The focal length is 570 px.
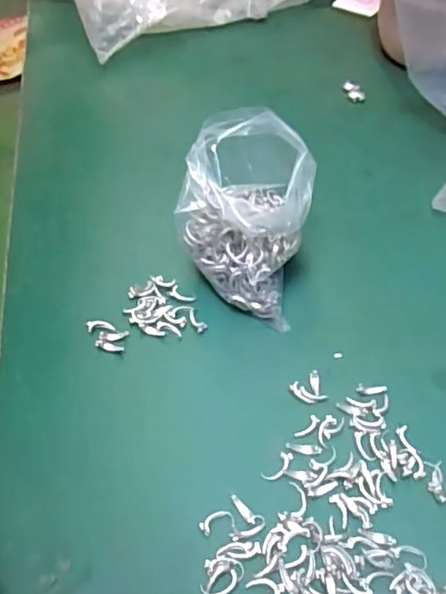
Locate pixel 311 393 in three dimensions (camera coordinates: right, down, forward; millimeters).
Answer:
(60, 67, 387)

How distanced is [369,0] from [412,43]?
0.770 ft

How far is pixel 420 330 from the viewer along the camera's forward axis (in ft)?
1.404

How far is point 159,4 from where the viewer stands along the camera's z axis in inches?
24.29

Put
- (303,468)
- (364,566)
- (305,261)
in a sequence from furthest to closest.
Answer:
(305,261), (303,468), (364,566)

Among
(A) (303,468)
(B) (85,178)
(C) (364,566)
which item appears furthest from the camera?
(B) (85,178)

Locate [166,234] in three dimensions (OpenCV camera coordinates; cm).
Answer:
(-4.8, -5.0, 47.3)

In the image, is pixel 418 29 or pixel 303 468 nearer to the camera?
pixel 303 468

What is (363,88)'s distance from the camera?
61.2cm

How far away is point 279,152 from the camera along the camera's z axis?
0.431m

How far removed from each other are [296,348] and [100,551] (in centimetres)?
19.0

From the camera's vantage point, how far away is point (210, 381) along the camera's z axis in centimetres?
39.2

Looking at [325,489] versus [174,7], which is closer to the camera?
[325,489]

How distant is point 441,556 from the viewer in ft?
1.049

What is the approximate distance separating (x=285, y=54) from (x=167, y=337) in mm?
399

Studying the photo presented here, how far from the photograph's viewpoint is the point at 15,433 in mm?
363

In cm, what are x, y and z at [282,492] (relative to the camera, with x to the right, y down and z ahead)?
(3.6, 12.1, 34.2)

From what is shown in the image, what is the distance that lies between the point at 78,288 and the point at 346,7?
0.526m

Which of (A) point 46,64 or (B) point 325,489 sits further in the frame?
(A) point 46,64

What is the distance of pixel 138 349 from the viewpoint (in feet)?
1.343

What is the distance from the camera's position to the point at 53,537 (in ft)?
1.061

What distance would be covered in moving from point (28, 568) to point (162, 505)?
8.3 cm

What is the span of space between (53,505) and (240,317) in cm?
18.6
